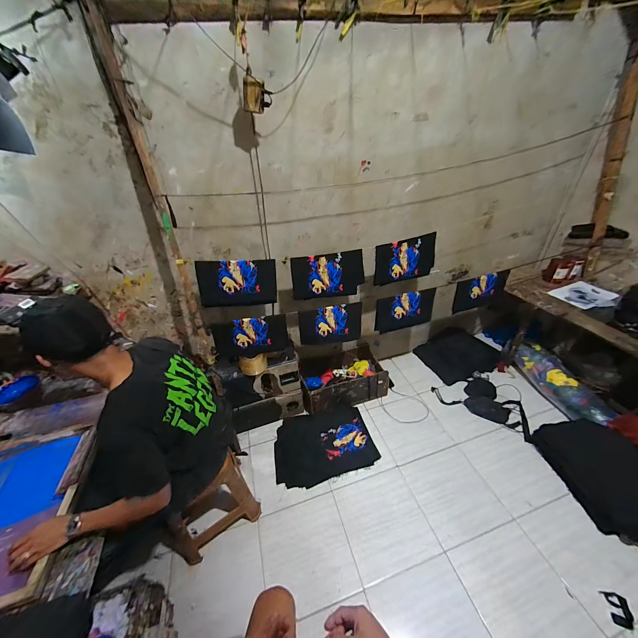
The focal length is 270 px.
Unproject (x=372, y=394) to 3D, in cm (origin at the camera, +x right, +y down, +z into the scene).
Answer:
(40.7, 57.2, 205.1)

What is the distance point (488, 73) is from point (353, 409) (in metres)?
2.162

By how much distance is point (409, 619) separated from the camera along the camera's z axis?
1.105m

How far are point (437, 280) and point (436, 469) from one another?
1.345 metres

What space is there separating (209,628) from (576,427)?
6.928 feet

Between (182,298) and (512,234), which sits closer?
(182,298)

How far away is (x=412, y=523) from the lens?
138.6 centimetres

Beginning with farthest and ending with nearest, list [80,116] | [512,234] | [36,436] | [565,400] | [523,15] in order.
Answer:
[512,234] → [565,400] → [523,15] → [36,436] → [80,116]

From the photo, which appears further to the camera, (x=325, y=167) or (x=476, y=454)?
(x=476, y=454)

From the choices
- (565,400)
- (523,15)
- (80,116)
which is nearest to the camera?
(80,116)

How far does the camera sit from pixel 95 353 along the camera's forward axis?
81.8 centimetres

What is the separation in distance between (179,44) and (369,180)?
0.978 meters

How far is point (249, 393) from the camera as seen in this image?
172.1cm

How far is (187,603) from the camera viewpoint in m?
1.242

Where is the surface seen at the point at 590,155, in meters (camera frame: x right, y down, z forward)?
(1.856, -1.120, 1.851)

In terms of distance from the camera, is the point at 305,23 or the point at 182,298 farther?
the point at 182,298

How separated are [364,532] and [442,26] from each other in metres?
2.408

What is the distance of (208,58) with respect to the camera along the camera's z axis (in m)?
1.050

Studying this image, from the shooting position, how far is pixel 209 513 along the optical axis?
1.423 m

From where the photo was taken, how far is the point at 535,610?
1.138 meters

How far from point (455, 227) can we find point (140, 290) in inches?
80.89

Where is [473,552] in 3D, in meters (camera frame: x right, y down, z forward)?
(0.753, 1.138, 1.321)

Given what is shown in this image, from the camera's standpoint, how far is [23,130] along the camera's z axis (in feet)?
3.010
